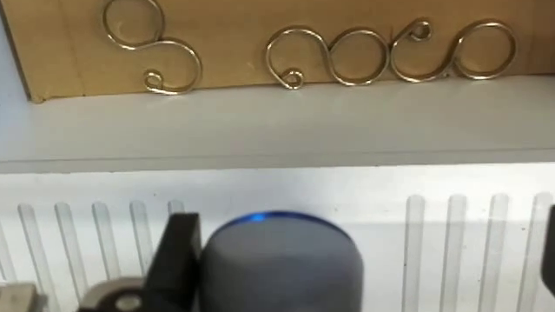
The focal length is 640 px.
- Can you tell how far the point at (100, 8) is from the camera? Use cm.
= 37.5
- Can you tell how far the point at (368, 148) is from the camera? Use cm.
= 30.7
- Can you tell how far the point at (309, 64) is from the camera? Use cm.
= 38.4
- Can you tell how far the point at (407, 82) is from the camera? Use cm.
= 38.2
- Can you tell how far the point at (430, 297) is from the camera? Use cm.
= 31.9
